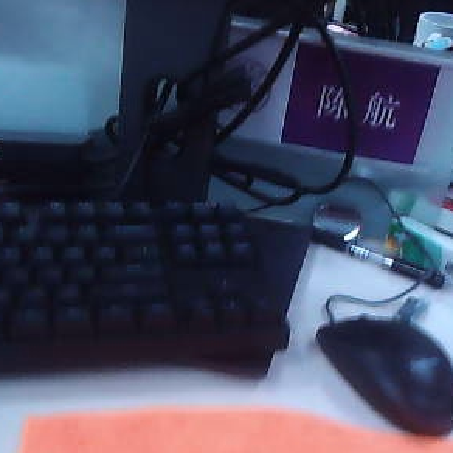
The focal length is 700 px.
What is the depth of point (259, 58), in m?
0.54
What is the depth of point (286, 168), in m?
0.59
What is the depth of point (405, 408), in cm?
40.3
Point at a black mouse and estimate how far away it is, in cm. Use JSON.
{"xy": [397, 366], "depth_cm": 41.6}
